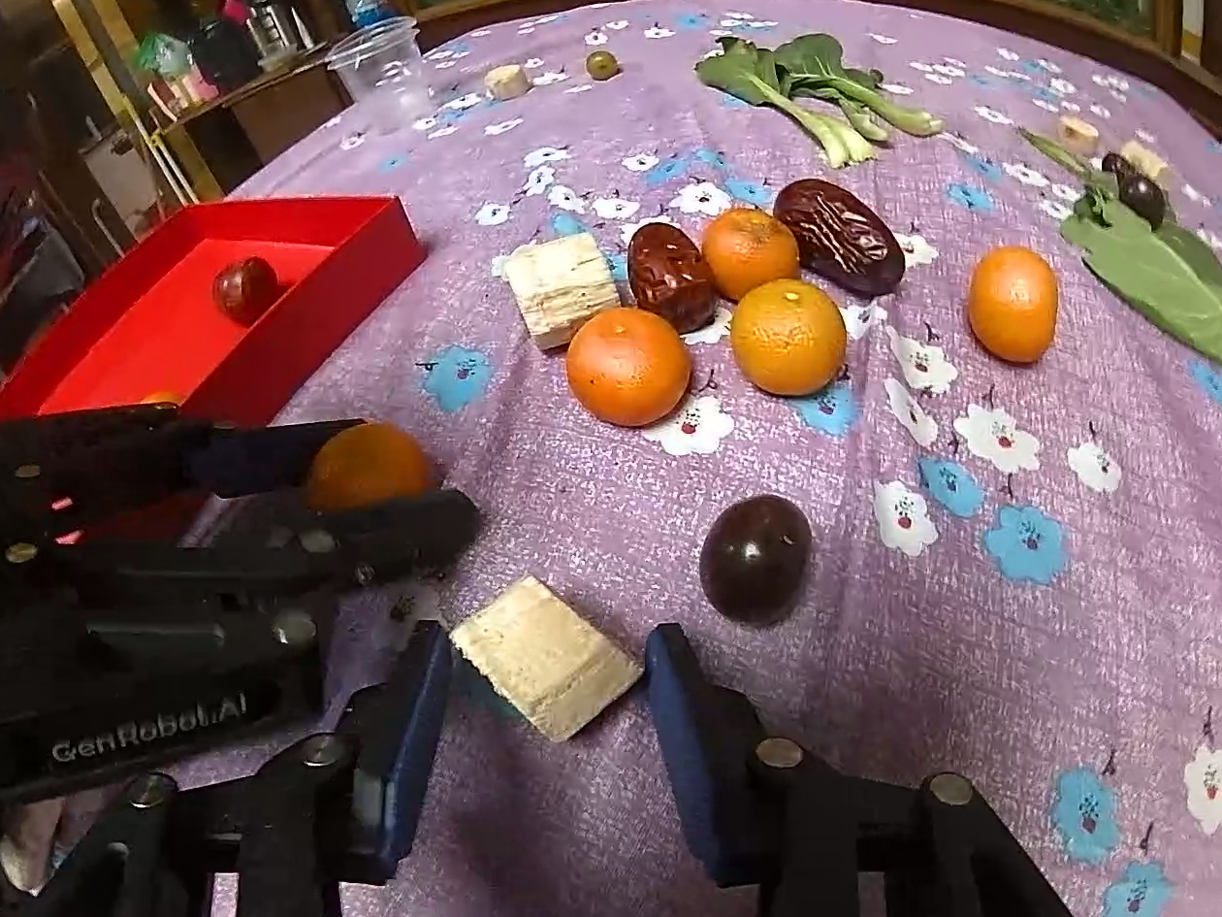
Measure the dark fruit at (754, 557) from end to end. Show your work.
Physical span ≈ 2.7 cm
Opposite edges: (735, 620), (774, 495)
Span in pixels = √((774 - 735)² + (620 - 495)²) = 131 px
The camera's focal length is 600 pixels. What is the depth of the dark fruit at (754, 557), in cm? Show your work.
Depth = focal length · physical span / span in pixels = 600 · 2.7 / 131 = 12.4 cm
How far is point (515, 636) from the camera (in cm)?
11.2
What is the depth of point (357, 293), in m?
0.23
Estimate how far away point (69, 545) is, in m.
0.08
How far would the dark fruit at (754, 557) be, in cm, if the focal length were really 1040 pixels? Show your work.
Depth = focal length · physical span / span in pixels = 1040 · 2.7 / 131 = 21.4 cm
